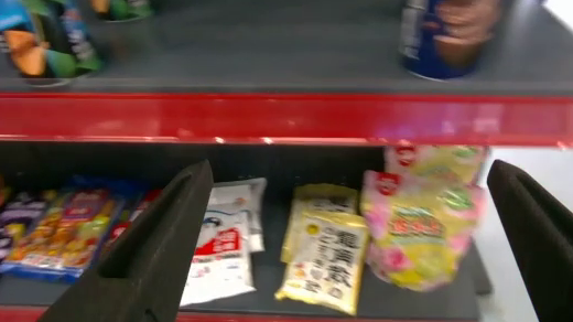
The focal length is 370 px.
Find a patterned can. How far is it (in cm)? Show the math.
Position in the image: (450, 13)
Opposite edges: (401, 33), (490, 33)
Span in the image = 490 − 401 = 89 px
Real span ≈ 6.6 cm
Distance = focal length × real span / span in the image = 370 × 6.6 / 89 = 27.4 cm
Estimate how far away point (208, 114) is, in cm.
29.2
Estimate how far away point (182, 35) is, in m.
0.380
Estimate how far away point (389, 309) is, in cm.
60.7
